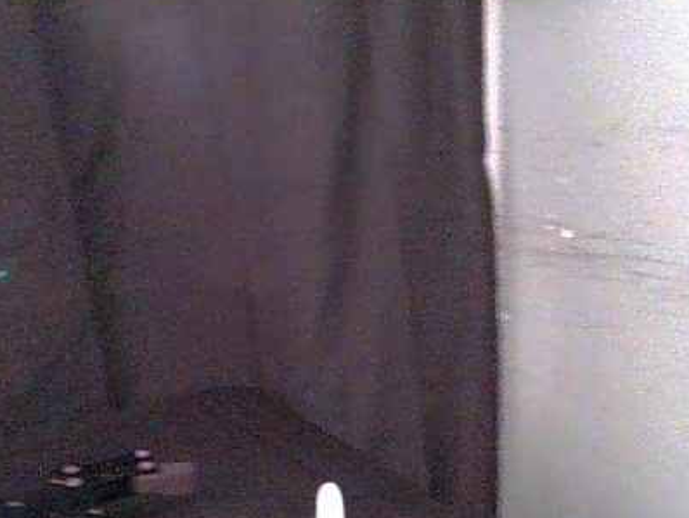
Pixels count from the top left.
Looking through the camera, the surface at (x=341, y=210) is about 0.850 m away.
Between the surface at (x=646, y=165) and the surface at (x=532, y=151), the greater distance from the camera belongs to the surface at (x=532, y=151).
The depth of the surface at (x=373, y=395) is 0.908 m.
